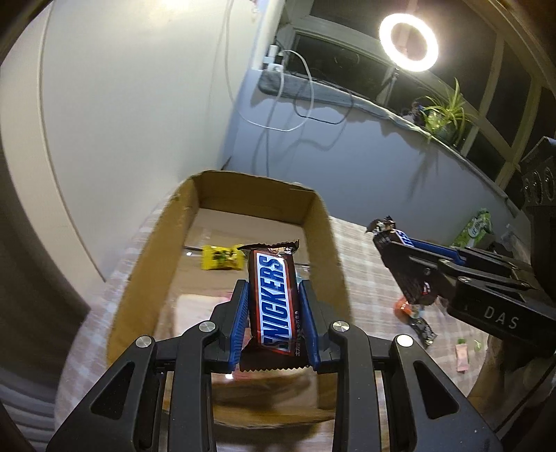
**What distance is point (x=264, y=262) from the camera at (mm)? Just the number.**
120

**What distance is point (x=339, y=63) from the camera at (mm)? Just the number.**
1009

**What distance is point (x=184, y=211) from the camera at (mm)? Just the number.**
238

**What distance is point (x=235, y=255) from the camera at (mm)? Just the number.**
233

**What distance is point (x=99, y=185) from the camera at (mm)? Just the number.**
156

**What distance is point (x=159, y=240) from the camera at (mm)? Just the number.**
181

